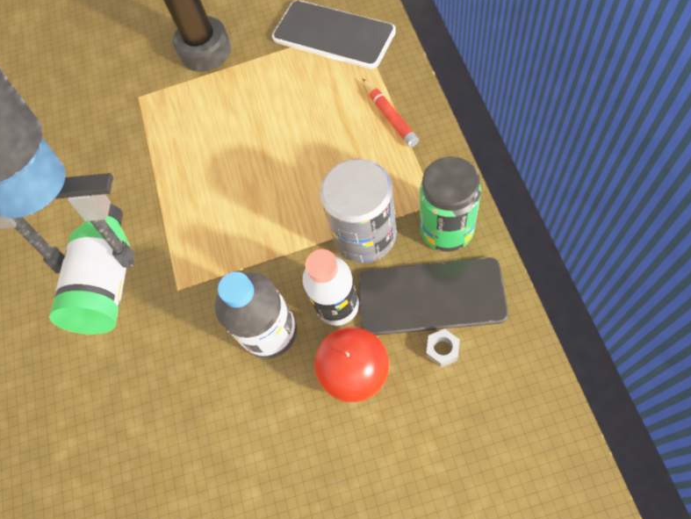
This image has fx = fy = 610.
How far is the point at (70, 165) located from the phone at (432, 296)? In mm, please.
509 mm
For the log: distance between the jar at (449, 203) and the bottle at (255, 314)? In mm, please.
215 mm
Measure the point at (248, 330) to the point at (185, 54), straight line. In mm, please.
435 mm
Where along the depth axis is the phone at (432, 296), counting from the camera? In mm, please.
664 mm
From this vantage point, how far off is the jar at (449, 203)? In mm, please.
591 mm
